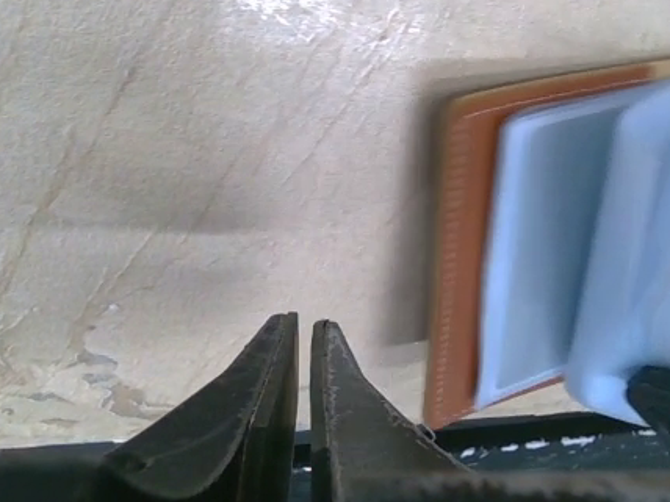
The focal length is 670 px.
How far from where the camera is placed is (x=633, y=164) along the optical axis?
0.555ft

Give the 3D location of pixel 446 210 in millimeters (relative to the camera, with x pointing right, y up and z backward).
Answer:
(27, 10, -164)

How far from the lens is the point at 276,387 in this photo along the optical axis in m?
0.10

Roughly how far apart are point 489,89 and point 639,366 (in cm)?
8.6

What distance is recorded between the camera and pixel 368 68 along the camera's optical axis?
0.473 ft

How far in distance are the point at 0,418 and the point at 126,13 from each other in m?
0.12

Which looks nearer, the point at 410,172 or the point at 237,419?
the point at 237,419

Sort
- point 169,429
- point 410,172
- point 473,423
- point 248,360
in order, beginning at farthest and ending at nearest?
point 473,423 > point 410,172 > point 248,360 > point 169,429

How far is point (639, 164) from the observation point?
0.17m

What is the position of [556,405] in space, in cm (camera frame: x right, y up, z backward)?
(9.0, -6.2, -27.4)

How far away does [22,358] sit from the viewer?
0.566ft

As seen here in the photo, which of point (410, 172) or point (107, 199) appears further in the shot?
point (410, 172)

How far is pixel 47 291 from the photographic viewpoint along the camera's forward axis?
16.0 cm

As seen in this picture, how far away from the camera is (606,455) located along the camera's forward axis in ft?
1.02

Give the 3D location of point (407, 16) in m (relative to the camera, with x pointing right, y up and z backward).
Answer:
(0.015, 0.049, -0.139)

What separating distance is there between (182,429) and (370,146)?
0.301ft

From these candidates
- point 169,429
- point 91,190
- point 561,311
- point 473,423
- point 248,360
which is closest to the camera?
point 169,429

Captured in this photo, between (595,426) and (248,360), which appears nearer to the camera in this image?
(248,360)

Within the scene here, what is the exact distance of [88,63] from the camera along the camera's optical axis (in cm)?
12.6

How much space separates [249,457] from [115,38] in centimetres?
8.5

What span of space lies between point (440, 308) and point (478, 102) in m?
0.06

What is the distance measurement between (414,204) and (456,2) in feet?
0.18

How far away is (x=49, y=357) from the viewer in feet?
0.57
